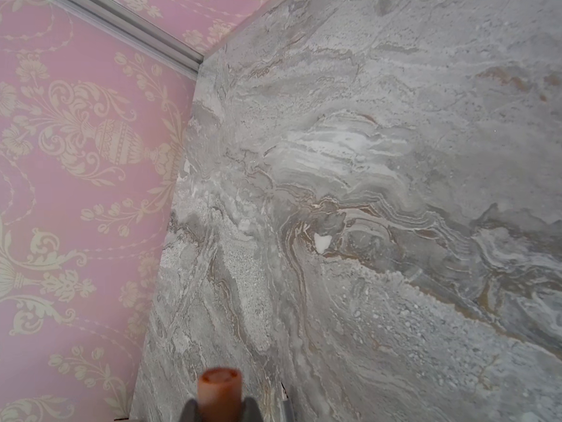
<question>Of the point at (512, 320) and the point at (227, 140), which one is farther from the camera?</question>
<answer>the point at (227, 140)</answer>
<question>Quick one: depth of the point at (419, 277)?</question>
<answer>about 25.3 centimeters</answer>
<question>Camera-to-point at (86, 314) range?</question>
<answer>about 55.2 centimeters</answer>
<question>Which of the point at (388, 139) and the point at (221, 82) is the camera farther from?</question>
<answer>the point at (221, 82)</answer>
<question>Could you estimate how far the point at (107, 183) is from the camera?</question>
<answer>about 58.3 centimeters</answer>
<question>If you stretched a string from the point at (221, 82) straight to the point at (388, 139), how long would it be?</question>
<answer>about 35.6 centimeters</answer>
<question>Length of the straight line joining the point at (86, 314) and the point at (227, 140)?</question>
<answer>about 41.3 centimeters</answer>
